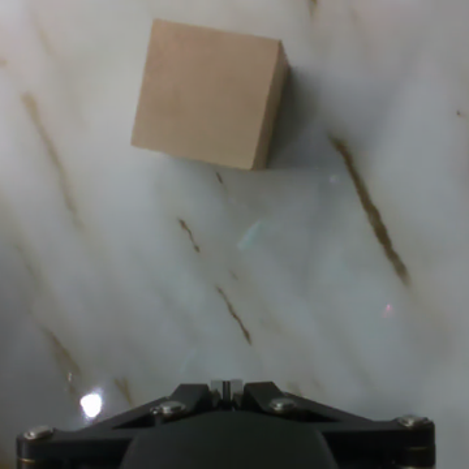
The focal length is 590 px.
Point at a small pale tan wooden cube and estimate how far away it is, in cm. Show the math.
Location: (216, 71)
Opposite edges: (199, 159), (223, 31)
Apparent size = √((223 − 199)² + (159 − 31)²) = 130 px
Physical size ≈ 5.7 cm
Depth = focal length × physical size / apparent size = 590 × 5.7 / 130 = 25.9 cm
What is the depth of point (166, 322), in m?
0.340
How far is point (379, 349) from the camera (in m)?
0.324
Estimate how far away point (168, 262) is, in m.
0.336
